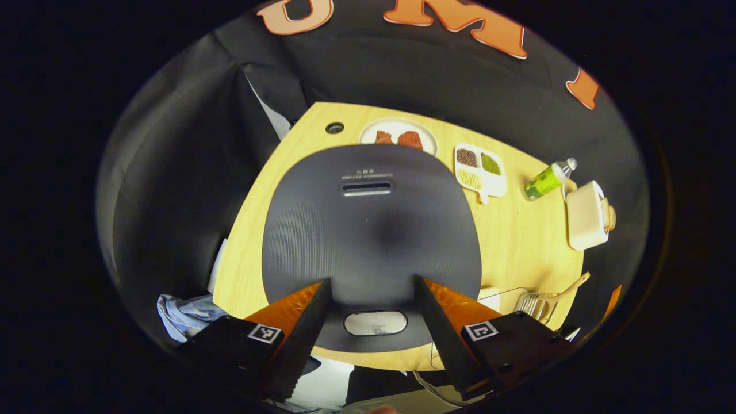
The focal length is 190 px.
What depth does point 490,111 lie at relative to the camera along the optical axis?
0.380 meters

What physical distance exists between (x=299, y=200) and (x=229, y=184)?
2.997ft

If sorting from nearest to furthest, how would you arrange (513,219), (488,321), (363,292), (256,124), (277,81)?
(488,321)
(363,292)
(513,219)
(277,81)
(256,124)

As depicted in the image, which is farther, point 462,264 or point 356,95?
point 356,95

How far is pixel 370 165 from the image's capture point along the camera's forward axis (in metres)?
0.211

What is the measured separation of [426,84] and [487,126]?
0.239 metres

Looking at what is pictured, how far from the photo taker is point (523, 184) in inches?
16.86

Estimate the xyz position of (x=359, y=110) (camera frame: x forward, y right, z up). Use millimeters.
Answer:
(563, -31, 393)

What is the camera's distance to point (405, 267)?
0.531 feet

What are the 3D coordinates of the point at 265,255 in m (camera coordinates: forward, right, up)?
(0.167, -0.109, -0.056)

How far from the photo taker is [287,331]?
0.230 feet

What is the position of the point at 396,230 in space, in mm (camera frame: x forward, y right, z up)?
(177, 28, -25)

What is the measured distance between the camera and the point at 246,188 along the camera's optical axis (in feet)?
3.184

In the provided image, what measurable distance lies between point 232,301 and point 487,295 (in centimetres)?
61.2

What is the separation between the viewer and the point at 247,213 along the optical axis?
0.432 m

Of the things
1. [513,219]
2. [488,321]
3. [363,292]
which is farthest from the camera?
[513,219]

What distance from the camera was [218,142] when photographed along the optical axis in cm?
58.6

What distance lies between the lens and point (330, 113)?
571 mm

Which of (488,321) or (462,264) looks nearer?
(488,321)

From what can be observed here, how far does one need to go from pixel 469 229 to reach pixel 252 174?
119.7cm

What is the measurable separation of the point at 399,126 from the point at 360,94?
0.253 metres

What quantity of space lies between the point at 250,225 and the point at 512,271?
2.259 feet

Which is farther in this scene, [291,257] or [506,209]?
[506,209]
